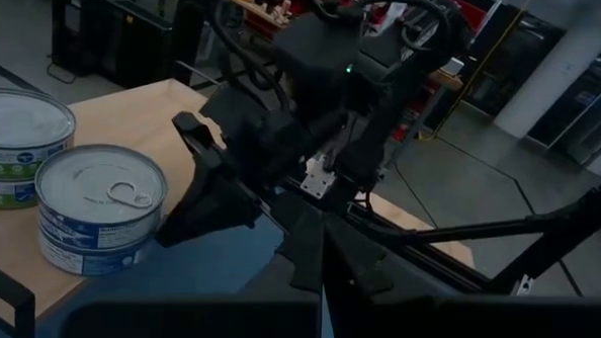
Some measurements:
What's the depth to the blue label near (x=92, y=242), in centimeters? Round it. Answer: ~22 centimeters
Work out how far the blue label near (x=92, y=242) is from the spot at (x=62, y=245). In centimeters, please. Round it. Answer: ~2 centimeters
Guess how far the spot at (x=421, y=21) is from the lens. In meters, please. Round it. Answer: ~0.40 meters
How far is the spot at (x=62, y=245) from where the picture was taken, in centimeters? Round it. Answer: ~22 centimeters
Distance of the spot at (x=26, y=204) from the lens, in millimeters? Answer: ~262 millimeters
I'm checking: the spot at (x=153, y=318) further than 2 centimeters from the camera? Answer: yes
